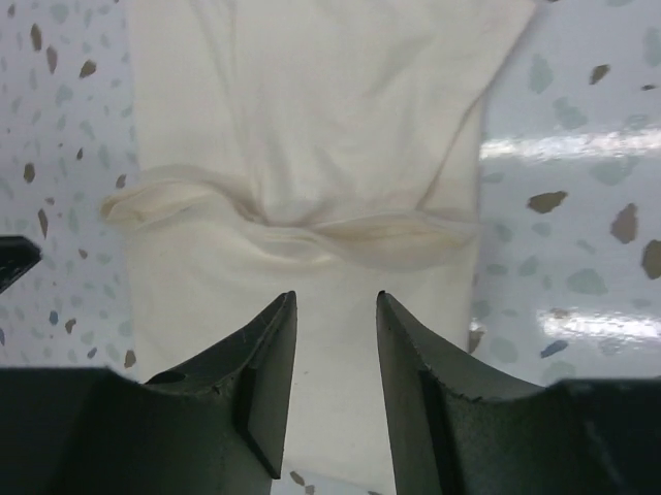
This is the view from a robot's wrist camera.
> how far away is pixel (x=594, y=316) from the camera in this shot
Tell me briefly.
Depth: 222 mm.
> Straight-line distance, pixel (x=381, y=467) to pixel (x=594, y=316)? Tell me briefly.
About 173 mm apart.
> Give me the depth of pixel (x=505, y=254). Tell me briefly.
Somewhere near 233 mm.
> Taking pixel (x=569, y=182) as the closer one, how much farther is pixel (x=381, y=467)? Answer in a sentence.
It's 70 mm farther away.
> Do you think pixel (x=518, y=350) or pixel (x=169, y=63) is closer to the camera? Tell me briefly.
Closer: pixel (x=518, y=350)
> Give me the range from the camera to pixel (x=270, y=174). Tell me briefly.
271 mm from the camera.
> Now find how far pixel (x=169, y=63) is from pixel (x=518, y=350). Tell me briefly.
Best guess: 302 mm.
